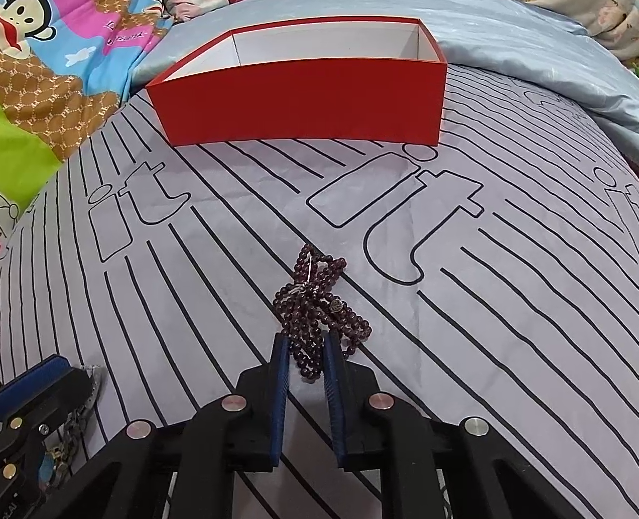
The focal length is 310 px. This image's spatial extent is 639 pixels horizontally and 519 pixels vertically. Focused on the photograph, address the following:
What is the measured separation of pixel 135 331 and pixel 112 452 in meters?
0.105

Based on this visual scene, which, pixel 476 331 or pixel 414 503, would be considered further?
pixel 476 331

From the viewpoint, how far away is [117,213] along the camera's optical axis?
0.202m

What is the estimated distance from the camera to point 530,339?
0.387 feet

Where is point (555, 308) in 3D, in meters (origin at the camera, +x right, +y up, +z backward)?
(0.121, -0.024, -0.124)

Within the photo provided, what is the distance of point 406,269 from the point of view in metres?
0.149

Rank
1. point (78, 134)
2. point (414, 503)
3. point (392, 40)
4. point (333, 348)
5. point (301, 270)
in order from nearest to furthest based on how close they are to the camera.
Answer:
point (414, 503)
point (333, 348)
point (301, 270)
point (392, 40)
point (78, 134)

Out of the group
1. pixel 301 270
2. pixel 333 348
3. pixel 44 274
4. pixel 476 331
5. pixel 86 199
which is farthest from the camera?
pixel 86 199

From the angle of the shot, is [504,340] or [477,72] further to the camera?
[477,72]

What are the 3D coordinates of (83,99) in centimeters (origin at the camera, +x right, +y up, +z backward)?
(-39.3, 27.5, -35.9)

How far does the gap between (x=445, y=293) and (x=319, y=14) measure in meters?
0.521

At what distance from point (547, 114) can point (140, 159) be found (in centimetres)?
40.9

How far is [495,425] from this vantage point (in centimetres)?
10.0

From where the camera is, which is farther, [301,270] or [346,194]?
[346,194]

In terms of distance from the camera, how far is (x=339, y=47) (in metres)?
0.302

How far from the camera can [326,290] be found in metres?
0.143

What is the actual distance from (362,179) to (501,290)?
10.5 centimetres

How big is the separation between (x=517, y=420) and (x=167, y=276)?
19.1 cm

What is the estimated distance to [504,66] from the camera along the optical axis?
0.282m

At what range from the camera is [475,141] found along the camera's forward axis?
205 millimetres

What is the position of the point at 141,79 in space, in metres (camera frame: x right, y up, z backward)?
(-0.286, 0.298, -0.384)

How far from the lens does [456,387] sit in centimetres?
11.3

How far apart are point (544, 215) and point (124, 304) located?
26.0 centimetres
